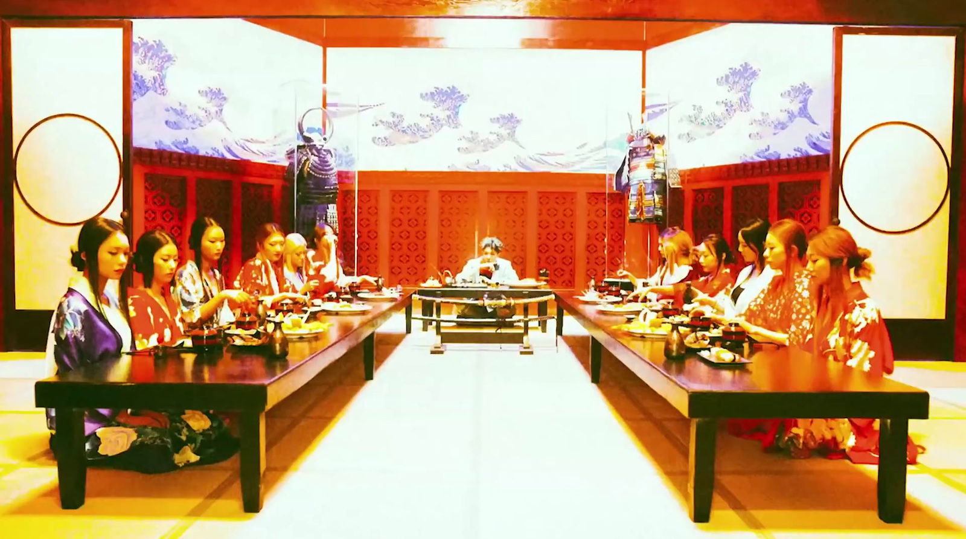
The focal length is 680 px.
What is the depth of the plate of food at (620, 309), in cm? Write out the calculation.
Endpoints: (597, 309), (644, 306)
Actual span ≈ 31.1 cm
Span in pixels = √((644 - 597)² + (309 - 306)²) = 47 px
Depth = focal length × actual span / span in pixels = 680 × 31.1 / 47 = 450.0 cm
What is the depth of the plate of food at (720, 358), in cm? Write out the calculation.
Endpoints: (697, 352), (749, 363)
Actual span ≈ 20.4 cm
Span in pixels = √((749 - 697)² + (363 - 352)²) = 53 px
Depth = focal length × actual span / span in pixels = 680 × 20.4 / 53 = 261.7 cm
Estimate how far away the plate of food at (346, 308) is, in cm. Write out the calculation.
Endpoints: (320, 307), (372, 307)
Actual span ≈ 33.2 cm
Span in pixels = 372 - 320 = 52 px
Depth = focal length × actual span / span in pixels = 680 × 33.2 / 52 = 434.2 cm
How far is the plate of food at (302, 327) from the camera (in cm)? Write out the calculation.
Endpoints: (282, 326), (328, 326)
Actual span ≈ 22.2 cm
Span in pixels = 328 - 282 = 46 px
Depth = focal length × actual span / span in pixels = 680 × 22.2 / 46 = 328.2 cm
